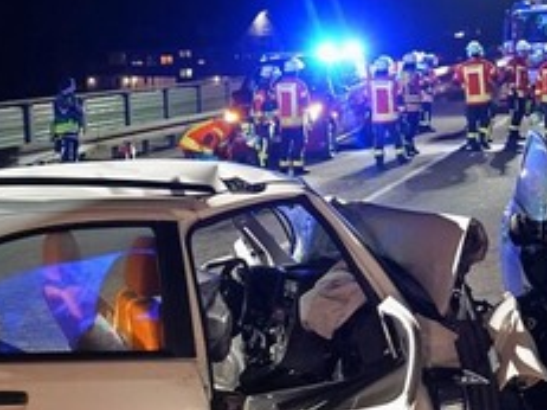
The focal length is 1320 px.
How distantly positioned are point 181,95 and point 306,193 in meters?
27.3

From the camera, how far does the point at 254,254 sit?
6273mm

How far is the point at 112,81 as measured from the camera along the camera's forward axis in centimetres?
4000

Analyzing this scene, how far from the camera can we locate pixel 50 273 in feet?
17.9

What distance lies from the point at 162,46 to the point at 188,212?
6813 cm

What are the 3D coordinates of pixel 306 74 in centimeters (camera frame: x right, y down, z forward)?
(53, -205, 2095)

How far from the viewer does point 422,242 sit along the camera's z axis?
541cm

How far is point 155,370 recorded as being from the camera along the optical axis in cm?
457

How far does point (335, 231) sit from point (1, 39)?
66546 millimetres

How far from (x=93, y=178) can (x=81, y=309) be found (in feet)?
1.80

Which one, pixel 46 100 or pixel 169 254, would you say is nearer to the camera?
pixel 169 254

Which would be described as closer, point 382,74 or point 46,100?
point 382,74

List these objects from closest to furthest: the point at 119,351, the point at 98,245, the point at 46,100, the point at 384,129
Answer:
1. the point at 119,351
2. the point at 98,245
3. the point at 384,129
4. the point at 46,100

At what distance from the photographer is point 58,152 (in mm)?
21027

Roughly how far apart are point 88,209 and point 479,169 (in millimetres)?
15344

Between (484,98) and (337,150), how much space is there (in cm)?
314

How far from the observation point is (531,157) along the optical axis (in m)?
7.89

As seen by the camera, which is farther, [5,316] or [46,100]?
[46,100]

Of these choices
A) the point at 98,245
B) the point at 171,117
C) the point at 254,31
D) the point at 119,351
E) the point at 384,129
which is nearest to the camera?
the point at 119,351

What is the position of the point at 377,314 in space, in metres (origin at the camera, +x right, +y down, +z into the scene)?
(0.41, 0.43, 5.18)

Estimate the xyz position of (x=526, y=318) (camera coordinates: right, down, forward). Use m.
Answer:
(1.21, 0.54, 6.23)

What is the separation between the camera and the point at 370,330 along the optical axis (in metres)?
5.23

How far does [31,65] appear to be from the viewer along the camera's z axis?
6302 cm
